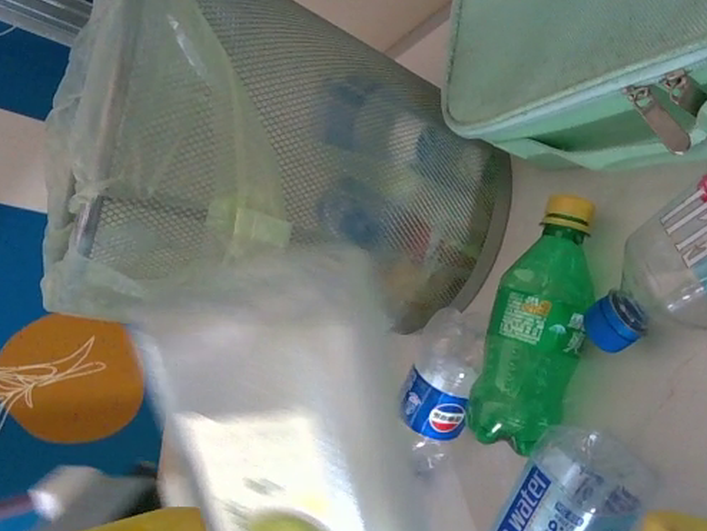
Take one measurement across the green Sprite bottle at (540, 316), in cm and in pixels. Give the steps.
Actual span: about 15.3 cm
Edge pixels: (508, 438), (572, 196)
Span in the image = sqrt((572 - 508)^2 + (438 - 196)^2) = 250 px
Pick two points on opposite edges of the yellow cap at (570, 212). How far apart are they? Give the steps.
Actual span: about 2.8 cm
Edge pixels: (547, 207), (592, 217)
Span in the image = sqrt((592 - 547)^2 + (217 - 207)^2) = 46 px
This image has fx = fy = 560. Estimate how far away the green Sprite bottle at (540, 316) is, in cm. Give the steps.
Depth = focal length * actual span / span in the image = 560 * 15.3 / 250 = 34.3 cm
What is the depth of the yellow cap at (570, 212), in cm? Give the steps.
Depth = focal length * actual span / span in the image = 560 * 2.8 / 46 = 34.1 cm
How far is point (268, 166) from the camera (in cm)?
31.2
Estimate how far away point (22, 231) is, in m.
0.64
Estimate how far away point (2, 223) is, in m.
0.63
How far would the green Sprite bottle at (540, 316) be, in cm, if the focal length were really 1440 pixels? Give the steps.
Depth = focal length * actual span / span in the image = 1440 * 15.3 / 250 = 88.1 cm
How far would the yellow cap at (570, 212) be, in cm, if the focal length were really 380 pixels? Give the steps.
Depth = focal length * actual span / span in the image = 380 * 2.8 / 46 = 23.1 cm
